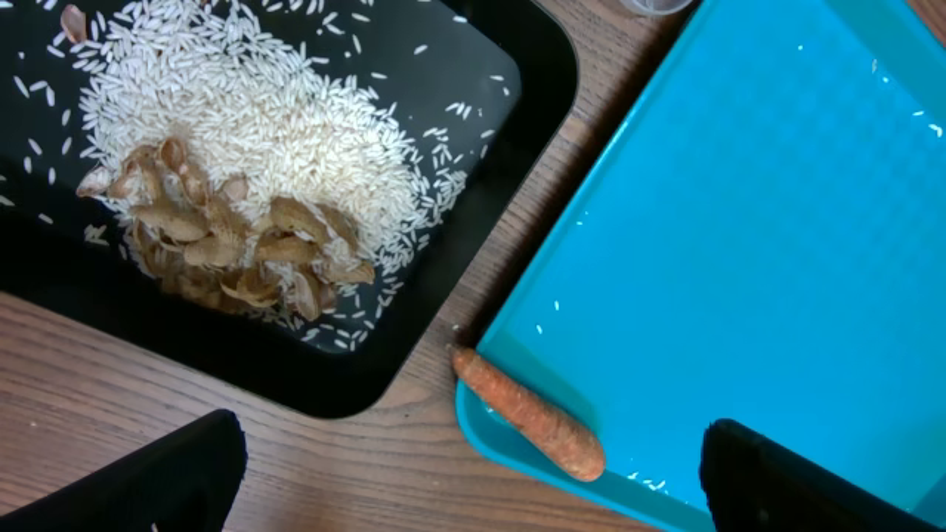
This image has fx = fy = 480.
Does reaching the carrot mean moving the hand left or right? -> Right
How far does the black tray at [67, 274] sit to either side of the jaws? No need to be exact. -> 0.17 m left
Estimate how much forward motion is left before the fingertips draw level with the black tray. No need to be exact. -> 0.10 m
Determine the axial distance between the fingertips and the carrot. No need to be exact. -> 0.11 m
